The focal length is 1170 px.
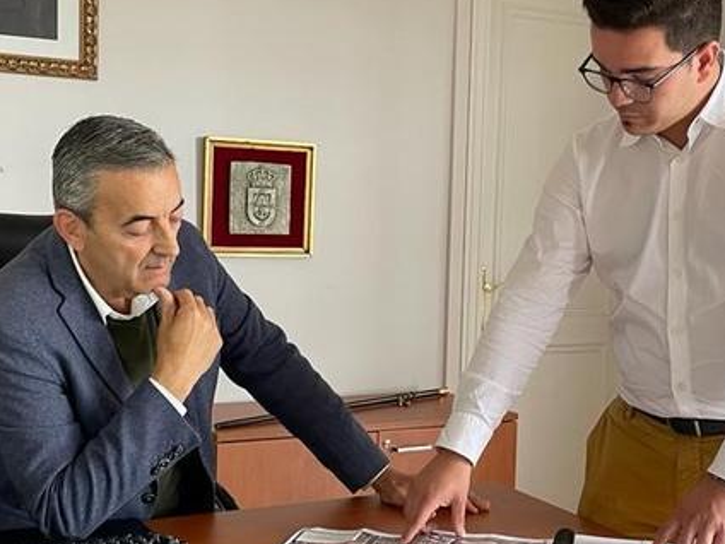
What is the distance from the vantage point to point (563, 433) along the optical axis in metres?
4.10

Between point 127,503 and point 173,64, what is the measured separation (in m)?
1.91

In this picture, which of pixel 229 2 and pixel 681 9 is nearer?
pixel 681 9

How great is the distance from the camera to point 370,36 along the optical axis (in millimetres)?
3638

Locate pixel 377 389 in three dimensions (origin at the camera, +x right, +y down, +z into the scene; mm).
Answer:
(46, 370, 3695)

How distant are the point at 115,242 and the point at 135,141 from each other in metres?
0.15

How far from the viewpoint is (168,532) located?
1.64 metres

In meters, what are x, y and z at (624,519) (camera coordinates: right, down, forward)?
(0.43, 0.40, 1.88)

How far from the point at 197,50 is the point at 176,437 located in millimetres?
1997

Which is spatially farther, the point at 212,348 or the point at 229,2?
the point at 229,2

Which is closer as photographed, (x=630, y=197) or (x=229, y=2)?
(x=630, y=197)

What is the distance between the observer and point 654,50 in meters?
1.67

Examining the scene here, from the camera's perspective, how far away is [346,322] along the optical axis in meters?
3.64

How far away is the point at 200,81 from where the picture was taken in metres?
3.39

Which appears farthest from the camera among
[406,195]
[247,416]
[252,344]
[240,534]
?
[406,195]

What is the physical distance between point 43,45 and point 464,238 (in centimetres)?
143

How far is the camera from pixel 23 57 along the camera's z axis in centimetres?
316

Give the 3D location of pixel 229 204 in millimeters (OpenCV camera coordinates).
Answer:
(-382, -194, 3418)

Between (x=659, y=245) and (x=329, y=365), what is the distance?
6.23ft

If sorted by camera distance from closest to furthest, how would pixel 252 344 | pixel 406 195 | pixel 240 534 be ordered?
1. pixel 240 534
2. pixel 252 344
3. pixel 406 195

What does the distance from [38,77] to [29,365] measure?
1.75 meters

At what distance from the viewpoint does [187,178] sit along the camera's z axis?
3.38 metres

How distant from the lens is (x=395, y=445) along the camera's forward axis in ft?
10.4
